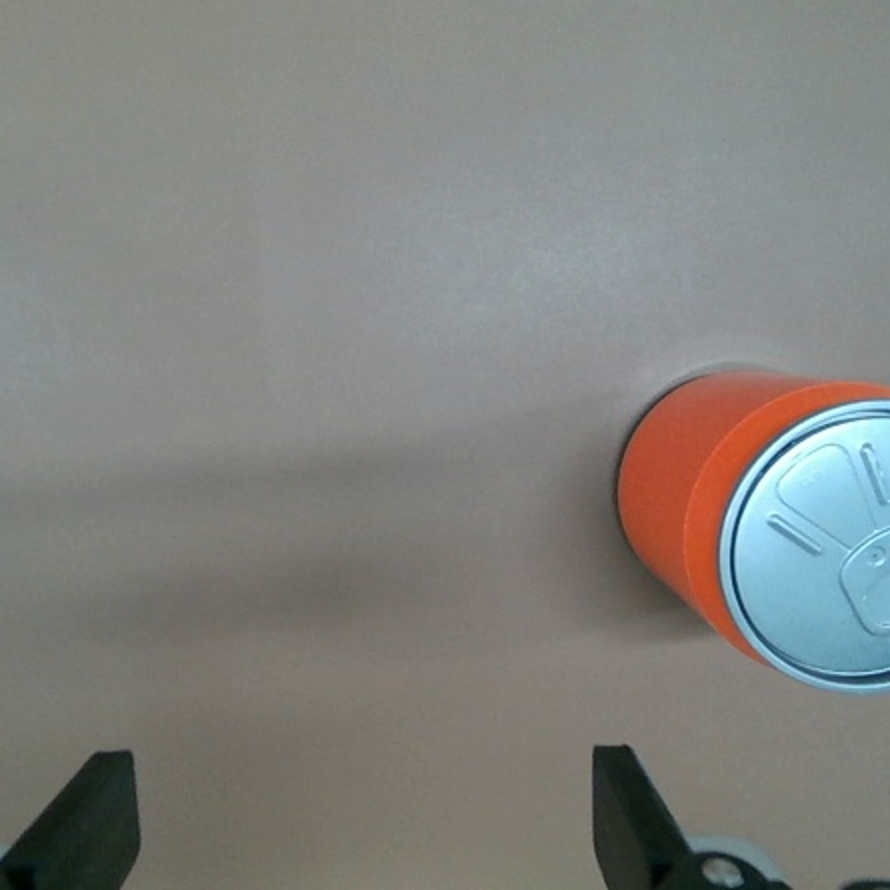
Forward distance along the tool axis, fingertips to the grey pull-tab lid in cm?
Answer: 25.7
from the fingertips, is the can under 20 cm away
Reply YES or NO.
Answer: NO
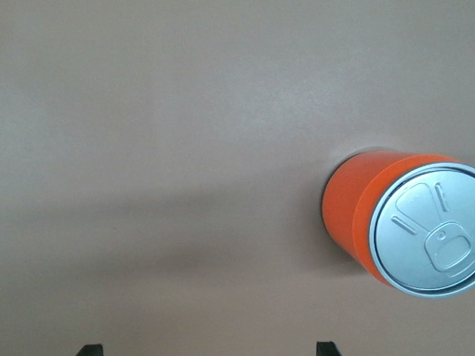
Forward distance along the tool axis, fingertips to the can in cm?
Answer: 26.0
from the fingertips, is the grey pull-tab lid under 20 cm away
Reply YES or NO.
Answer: NO
